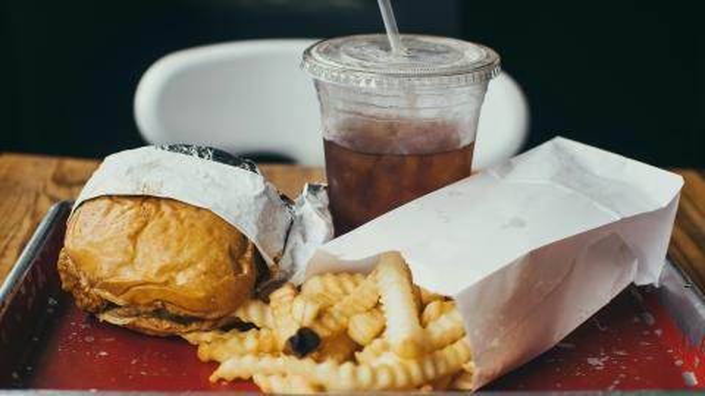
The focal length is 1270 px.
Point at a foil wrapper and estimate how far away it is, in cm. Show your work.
Position in the image: (223, 198)
Edge pixels: (106, 157), (332, 233)
Size in the image = sqrt((332 - 106)^2 + (233 - 157)^2) = 238 px
Physical size ≈ 11.5 cm
Depth = focal length * physical size / size in the image = 1270 * 11.5 / 238 = 61.4 cm
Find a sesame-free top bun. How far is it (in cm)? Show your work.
Position in the image: (156, 264)
Edge pixels: (63, 248), (253, 282)
Size in the image = sqrt((253 - 63)^2 + (282 - 248)^2) = 193 px
Physical size ≈ 8.8 cm
Depth = focal length * physical size / size in the image = 1270 * 8.8 / 193 = 57.9 cm
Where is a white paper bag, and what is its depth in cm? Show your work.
Position in the image: (528, 244)
Edge pixels: (307, 273), (674, 214)
Size in the image = sqrt((674 - 307)^2 + (273 - 214)^2) = 372 px
Physical size ≈ 17.6 cm
Depth = focal length * physical size / size in the image = 1270 * 17.6 / 372 = 60.1 cm
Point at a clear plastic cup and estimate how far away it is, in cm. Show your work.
Position in the image: (395, 118)
Edge pixels: (335, 232), (450, 38)
Size in the image = sqrt((450 - 335)^2 + (232 - 38)^2) = 226 px
Physical size ≈ 11.5 cm
Depth = focal length * physical size / size in the image = 1270 * 11.5 / 226 = 64.6 cm
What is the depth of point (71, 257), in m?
0.589
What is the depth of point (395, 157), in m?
0.647
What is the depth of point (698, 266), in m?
0.686
